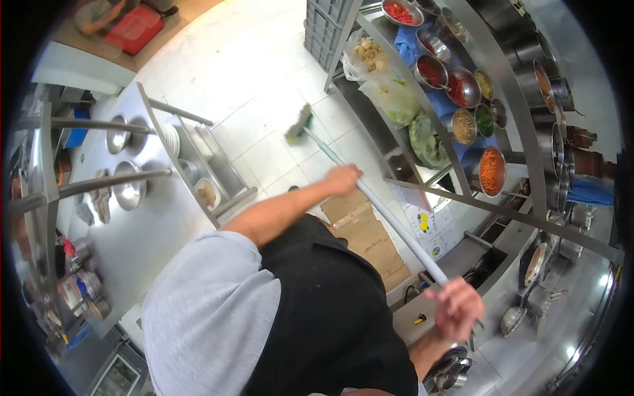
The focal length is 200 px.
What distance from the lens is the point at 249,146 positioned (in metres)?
1.399

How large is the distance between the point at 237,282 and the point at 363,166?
126.8 centimetres

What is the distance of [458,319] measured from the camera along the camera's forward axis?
0.221 metres

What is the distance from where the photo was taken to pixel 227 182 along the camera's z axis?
47.36 inches

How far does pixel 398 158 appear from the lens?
4.121ft

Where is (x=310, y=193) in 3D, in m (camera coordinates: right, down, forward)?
(-0.024, -0.015, 0.485)

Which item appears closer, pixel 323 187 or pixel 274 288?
pixel 274 288

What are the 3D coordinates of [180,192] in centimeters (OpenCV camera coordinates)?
(-43.4, -2.1, 52.6)

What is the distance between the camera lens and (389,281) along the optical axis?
1678 millimetres

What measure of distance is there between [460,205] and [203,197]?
6.509 feet

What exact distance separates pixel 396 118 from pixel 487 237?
1.459 m

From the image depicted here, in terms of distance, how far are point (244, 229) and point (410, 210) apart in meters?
1.505

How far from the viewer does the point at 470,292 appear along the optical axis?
22.7 cm

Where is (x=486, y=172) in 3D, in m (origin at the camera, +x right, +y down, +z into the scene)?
(0.606, -0.099, 0.551)

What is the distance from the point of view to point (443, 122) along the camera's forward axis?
52.1 centimetres

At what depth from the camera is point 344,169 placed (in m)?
0.576

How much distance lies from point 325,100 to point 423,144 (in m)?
0.899

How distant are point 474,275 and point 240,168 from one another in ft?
7.207

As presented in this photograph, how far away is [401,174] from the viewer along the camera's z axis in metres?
1.303
